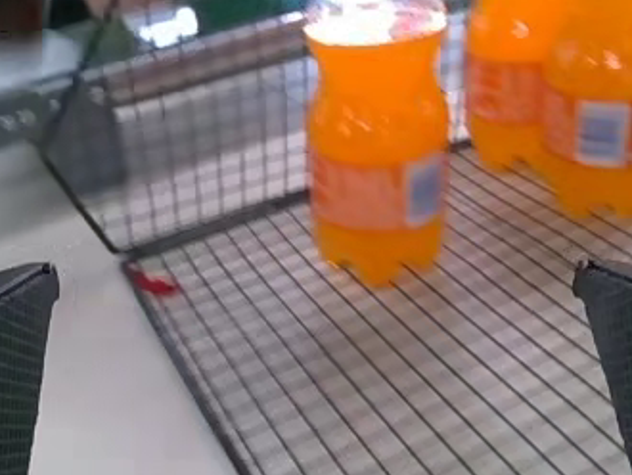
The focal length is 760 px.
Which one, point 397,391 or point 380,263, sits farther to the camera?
point 380,263

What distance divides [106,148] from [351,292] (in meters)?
0.179

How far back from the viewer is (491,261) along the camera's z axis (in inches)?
14.72

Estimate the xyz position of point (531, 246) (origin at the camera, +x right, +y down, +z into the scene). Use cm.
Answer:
(10.5, 0.4, 38.1)

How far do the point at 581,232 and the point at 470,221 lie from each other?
0.177 ft

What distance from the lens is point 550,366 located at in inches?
12.30

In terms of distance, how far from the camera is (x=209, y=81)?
1.521 ft

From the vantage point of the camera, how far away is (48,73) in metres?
0.416

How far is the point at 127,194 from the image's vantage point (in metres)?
0.457

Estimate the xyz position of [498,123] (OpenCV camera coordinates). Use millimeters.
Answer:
(98, -61, 417)

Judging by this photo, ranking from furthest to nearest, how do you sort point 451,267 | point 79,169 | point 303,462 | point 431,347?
point 79,169
point 451,267
point 431,347
point 303,462

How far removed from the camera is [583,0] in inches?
13.50

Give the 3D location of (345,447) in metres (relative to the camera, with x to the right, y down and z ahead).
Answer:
(0.011, 0.079, 0.286)

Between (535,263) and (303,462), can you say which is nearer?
(303,462)

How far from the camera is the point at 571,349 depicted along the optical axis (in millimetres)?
320

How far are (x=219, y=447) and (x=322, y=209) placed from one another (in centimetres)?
11.6

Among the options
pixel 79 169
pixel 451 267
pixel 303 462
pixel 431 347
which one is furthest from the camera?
pixel 79 169

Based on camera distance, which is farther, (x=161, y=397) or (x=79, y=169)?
(x=79, y=169)

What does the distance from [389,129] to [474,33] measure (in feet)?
0.406

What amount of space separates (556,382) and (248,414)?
12.2 cm

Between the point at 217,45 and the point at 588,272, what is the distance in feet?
1.280

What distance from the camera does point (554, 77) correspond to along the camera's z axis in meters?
0.368

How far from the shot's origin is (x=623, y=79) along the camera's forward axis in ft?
1.145
